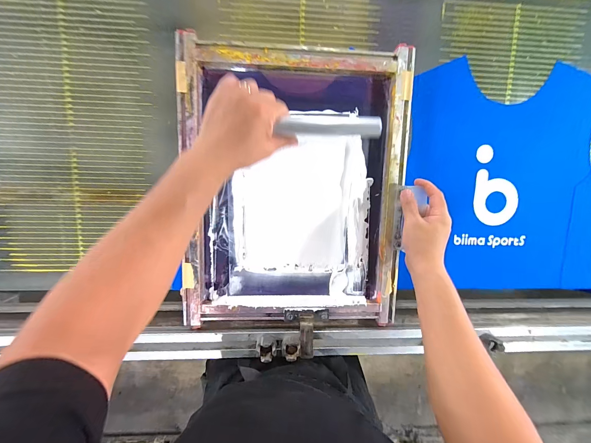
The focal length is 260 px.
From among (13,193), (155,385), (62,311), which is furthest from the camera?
(155,385)

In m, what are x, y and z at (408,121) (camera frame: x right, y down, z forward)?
(0.198, -0.176, 0.453)

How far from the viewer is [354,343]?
1.688ft

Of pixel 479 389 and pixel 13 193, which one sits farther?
pixel 13 193

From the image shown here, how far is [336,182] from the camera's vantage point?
1.588 feet

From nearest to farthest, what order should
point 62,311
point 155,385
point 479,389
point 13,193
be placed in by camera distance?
point 62,311 < point 479,389 < point 13,193 < point 155,385

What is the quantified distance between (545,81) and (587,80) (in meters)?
0.077

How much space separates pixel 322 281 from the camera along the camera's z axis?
504 millimetres

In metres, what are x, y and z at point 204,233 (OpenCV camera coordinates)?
(-0.168, 0.022, 0.472)

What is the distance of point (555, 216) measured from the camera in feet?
1.728

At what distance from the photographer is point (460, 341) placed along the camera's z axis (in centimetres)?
32.0

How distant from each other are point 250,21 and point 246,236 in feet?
1.234

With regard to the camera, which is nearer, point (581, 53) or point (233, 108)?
point (233, 108)

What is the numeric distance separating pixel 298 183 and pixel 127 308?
33.4 centimetres

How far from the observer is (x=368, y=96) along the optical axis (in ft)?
1.532

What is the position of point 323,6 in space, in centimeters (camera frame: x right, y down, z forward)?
(4.9, -37.5, 44.7)

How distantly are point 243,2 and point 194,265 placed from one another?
1.520 feet

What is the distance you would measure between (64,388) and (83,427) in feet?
0.098

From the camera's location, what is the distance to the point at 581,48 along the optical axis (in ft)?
1.563

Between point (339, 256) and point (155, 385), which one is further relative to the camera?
point (155, 385)

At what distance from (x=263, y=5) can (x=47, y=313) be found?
0.529 m

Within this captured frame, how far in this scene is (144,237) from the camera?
0.254 m

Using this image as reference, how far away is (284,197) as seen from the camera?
488 millimetres
